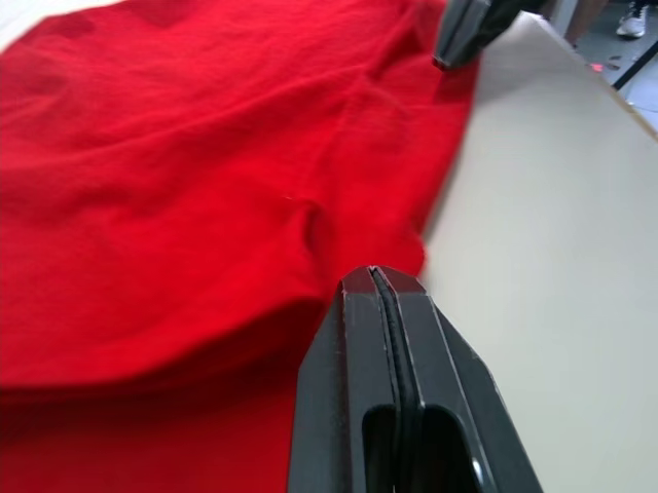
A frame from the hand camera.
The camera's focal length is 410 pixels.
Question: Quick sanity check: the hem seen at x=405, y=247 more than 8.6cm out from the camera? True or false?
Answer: true

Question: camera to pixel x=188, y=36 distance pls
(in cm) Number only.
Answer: 25.5

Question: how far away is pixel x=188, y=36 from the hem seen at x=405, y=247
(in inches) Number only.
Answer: 8.5

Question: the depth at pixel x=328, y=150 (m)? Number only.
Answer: 0.166

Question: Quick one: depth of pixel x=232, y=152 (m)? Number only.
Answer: 0.172

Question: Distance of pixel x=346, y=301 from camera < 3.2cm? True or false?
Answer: false

